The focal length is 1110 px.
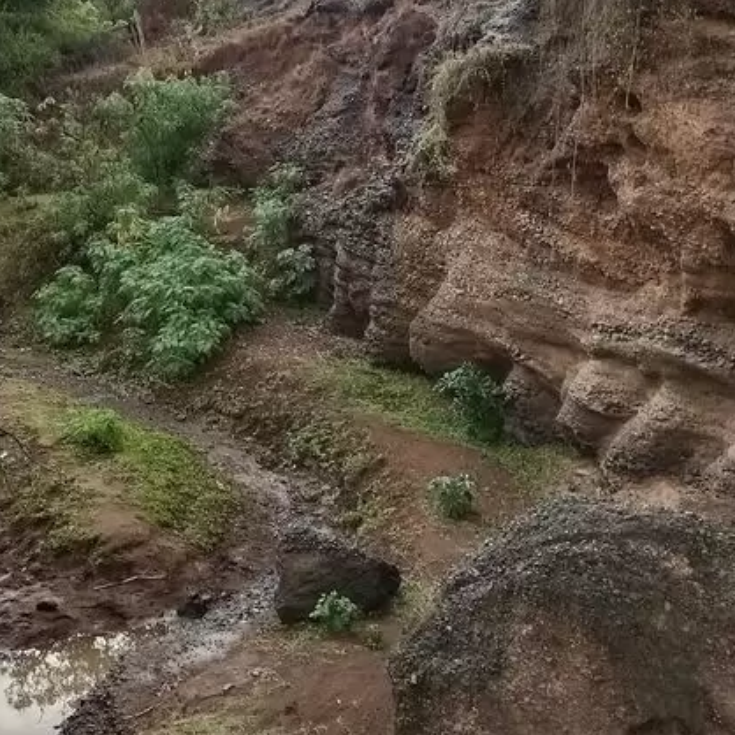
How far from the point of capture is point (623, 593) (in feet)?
19.2

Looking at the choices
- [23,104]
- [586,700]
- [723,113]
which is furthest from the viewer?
[23,104]

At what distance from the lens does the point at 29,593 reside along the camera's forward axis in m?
9.18

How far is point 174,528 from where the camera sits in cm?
978

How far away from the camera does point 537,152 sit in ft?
35.8

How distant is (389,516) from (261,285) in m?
5.32

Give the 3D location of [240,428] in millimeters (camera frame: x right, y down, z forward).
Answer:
(-1382, 646, 12281)

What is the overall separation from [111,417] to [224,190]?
6.29 metres

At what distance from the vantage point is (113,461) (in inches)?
417

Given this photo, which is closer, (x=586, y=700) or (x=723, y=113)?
(x=586, y=700)

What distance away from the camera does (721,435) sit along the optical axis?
28.9ft

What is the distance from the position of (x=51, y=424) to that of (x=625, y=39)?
673 centimetres

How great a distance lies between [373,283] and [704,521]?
22.7ft

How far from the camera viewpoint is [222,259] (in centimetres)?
1427

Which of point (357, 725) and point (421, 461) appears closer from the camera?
point (357, 725)

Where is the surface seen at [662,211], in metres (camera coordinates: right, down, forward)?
(2.51, -1.32, 9.29)

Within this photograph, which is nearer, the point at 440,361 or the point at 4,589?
the point at 4,589

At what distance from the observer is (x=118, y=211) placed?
51.7 ft

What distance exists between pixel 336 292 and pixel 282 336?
33.3 inches

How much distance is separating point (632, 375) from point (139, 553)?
4.42m

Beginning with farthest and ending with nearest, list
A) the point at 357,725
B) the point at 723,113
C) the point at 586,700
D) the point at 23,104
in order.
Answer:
the point at 23,104 → the point at 723,113 → the point at 357,725 → the point at 586,700

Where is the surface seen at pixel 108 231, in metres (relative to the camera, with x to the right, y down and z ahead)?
(-3.65, -1.93, 15.68)

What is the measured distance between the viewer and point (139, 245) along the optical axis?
1501 cm
